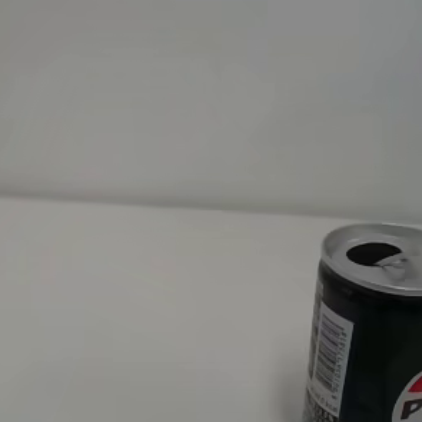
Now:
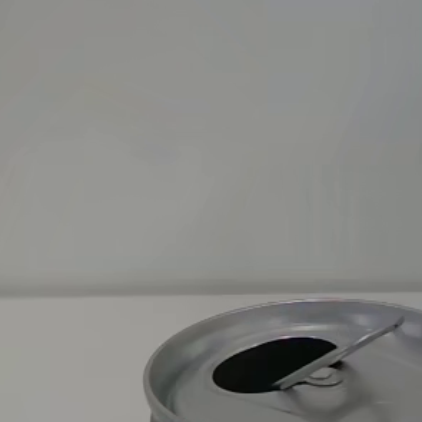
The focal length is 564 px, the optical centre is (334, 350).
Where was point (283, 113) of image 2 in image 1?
[329, 56]
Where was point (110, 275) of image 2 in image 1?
[167, 186]
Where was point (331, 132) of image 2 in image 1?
[366, 76]
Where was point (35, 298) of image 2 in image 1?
[100, 201]
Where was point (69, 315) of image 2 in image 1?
[132, 216]
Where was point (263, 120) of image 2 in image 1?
[312, 61]
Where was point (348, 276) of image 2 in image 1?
[368, 205]
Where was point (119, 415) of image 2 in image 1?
[186, 284]
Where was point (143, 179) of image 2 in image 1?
[205, 103]
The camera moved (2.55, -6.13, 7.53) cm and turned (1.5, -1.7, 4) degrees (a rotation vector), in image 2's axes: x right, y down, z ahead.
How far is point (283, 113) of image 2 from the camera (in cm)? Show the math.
Same point in image 1: (329, 56)
Lens distortion: small
Without the rotation = (329, 56) rotated by (-1.5, 1.7, -4) degrees = (326, 75)
Shift in x = 326 − 283 = 43 px
Pixels from centre = 326 − 334 = -8 px
Depth = (focal length × move right − pixels from centre × move ahead) / shift = (564 × 2.55 − (-8) × 7.53) / 43 = (1438.2 − (-60.24)) / 43 = 1498.44 / 43 = 34.8 cm
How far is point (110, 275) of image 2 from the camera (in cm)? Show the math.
Same point in image 1: (167, 186)
Lens distortion: small
Without the rotation = (167, 186) rotated by (-1.5, 1.7, -4) degrees = (176, 214)
Shift in x = 176 − 110 = 66 px
Pixels from centre = 176 − 334 = -158 px
Depth = (focal length × move right − pixels from centre × move ahead) / shift = (564 × 2.55 − (-158) × 7.53) / 66 = (1438.2 − (-1189.74)) / 66 = 2627.94 / 66 = 39.8 cm
